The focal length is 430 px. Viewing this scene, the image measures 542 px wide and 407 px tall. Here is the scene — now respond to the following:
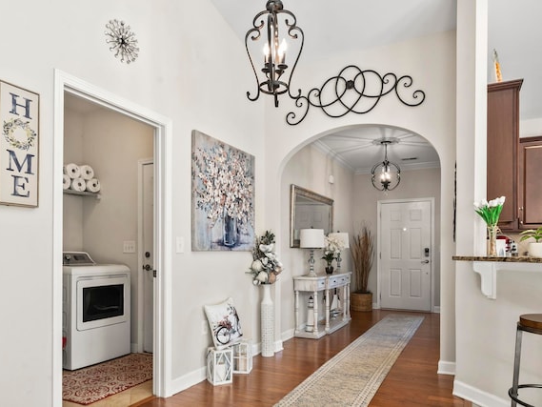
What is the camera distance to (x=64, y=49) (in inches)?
98.0

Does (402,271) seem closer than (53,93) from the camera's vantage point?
No

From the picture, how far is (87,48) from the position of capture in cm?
264

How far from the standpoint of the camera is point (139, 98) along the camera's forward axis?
10.0ft

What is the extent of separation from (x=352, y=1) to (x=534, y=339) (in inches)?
117

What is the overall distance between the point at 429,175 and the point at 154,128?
5.88 m

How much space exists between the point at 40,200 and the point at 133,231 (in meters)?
2.32

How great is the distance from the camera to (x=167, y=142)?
332cm

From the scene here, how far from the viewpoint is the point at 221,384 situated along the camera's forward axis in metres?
3.48

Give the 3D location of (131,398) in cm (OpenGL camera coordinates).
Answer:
(-101, -143, -318)

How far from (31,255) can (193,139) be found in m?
1.66

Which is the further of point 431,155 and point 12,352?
point 431,155

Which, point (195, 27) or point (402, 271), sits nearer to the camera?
point (195, 27)

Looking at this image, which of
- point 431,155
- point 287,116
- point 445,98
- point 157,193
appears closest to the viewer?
point 157,193

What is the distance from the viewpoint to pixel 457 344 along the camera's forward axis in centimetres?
318

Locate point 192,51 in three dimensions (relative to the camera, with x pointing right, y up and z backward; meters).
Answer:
(-0.66, 1.28, -3.65)

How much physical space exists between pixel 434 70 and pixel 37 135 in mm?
3364

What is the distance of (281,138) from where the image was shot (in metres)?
4.70

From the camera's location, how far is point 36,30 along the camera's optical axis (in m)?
2.33

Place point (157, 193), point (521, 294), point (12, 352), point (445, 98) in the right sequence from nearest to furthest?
1. point (12, 352)
2. point (521, 294)
3. point (157, 193)
4. point (445, 98)

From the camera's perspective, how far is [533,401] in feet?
8.60

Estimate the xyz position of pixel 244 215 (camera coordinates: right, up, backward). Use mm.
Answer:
(-263, -123, -4279)

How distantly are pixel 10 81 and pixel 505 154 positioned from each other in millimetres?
3514
